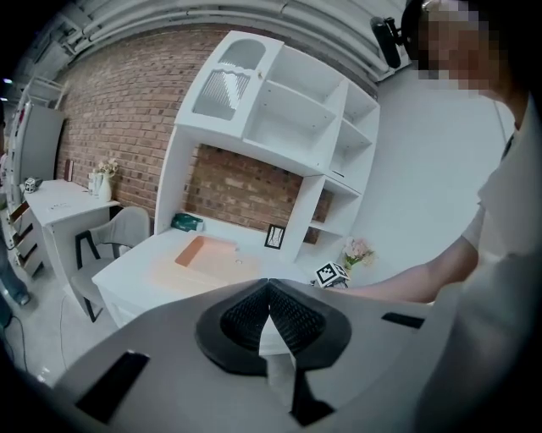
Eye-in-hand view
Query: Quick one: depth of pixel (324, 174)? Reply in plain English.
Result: Pixel (324, 174) is at a depth of 571mm.
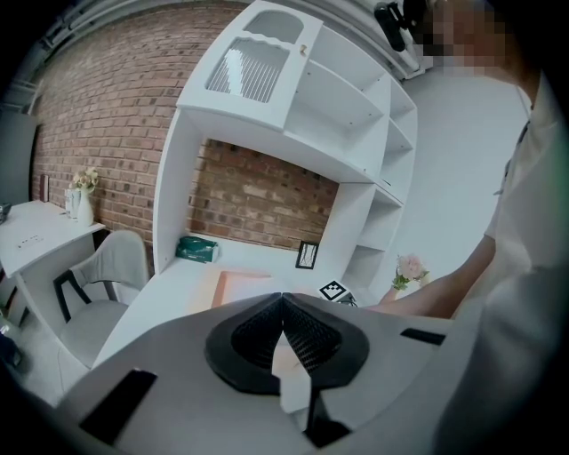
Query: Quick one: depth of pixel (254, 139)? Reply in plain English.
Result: Pixel (254, 139) is at a depth of 412mm.
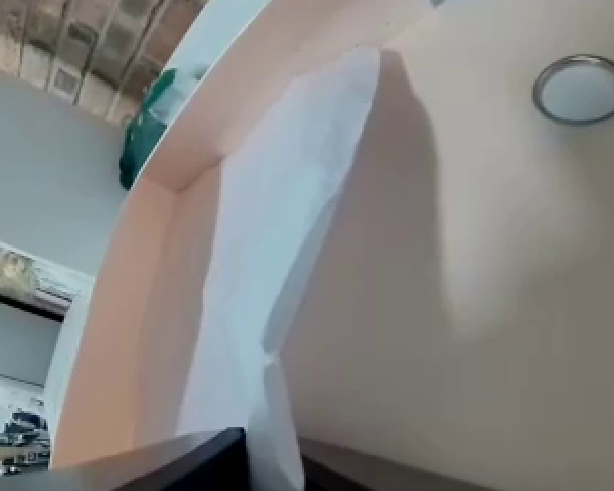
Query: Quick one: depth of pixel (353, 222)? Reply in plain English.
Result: Pixel (353, 222) is at a depth of 126mm.
